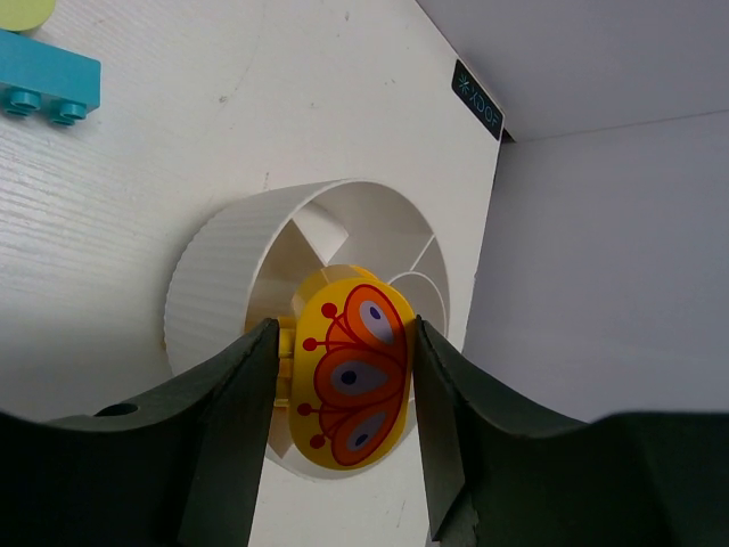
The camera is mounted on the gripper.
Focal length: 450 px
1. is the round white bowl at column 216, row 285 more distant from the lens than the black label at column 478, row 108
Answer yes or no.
no
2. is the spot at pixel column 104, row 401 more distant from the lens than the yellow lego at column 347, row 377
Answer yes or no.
yes
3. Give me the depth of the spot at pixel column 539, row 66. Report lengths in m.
0.432 m
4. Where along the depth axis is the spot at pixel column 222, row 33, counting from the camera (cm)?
25.5 cm
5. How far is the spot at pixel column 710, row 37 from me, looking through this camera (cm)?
35.5 cm
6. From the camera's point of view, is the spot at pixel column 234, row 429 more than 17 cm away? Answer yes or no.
no
